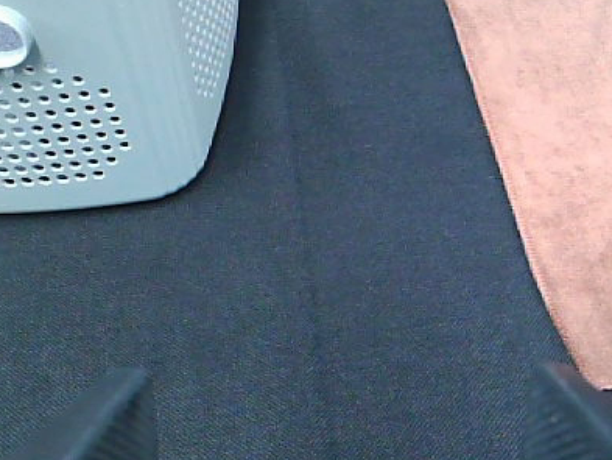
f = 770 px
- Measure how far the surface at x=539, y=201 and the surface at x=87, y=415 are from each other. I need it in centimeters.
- 40 cm.
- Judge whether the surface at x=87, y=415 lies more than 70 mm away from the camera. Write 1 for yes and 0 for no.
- 1
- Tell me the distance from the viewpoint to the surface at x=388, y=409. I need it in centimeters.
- 38 cm.
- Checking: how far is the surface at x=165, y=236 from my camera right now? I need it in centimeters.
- 46 cm.
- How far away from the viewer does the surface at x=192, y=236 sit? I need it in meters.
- 0.46 m.
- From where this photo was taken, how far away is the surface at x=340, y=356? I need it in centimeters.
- 40 cm.
